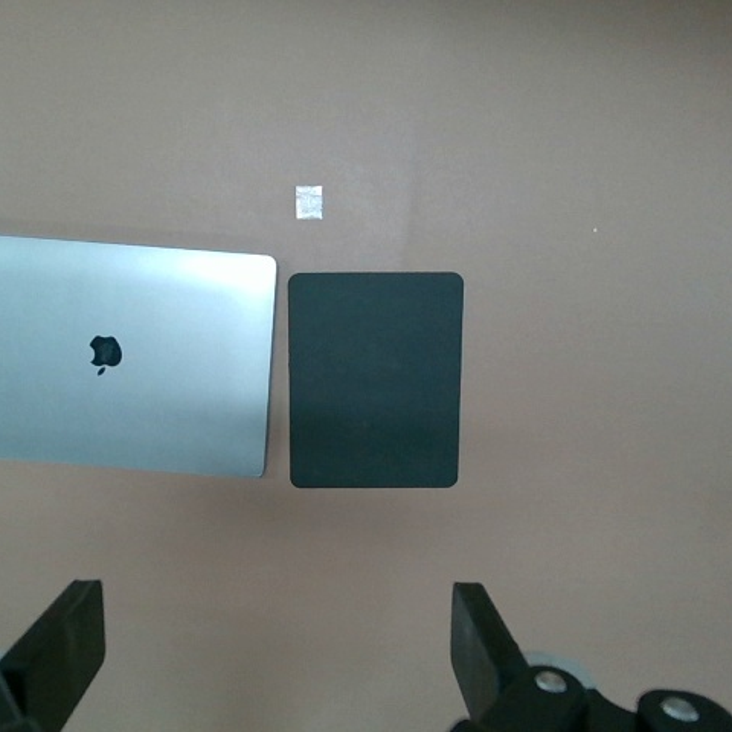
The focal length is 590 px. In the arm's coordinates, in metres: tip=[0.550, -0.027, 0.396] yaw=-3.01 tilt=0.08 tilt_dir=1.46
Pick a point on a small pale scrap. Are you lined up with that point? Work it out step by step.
Small pale scrap: pixel (308, 202)
Going straight down, the gripper lands at: (312, 370)
Offset right in the image ≈ 0.000 m
Offset up in the image ≈ 0.155 m
Image right, in the arm's axes = (cos(yaw), sin(yaw)) = (cos(-3.01), sin(-3.01)) = (-0.991, -0.131)
Image up, in the arm's axes = (-sin(yaw), cos(yaw)) = (0.131, -0.991)
Move = offset right × image right + offset up × image up = 0.000 × (-0.991, -0.131) + 0.155 × (0.131, -0.991) = (0.020, -0.154) m
Target = tip + move = (0.550, -0.027) + (0.020, -0.154) = (0.570, -0.181) m
Distance to move = √(0.020² + (-0.154)²) = 0.155 m
Lined up (within 0.02 m)? 0.155 ≥ 0.02, so no
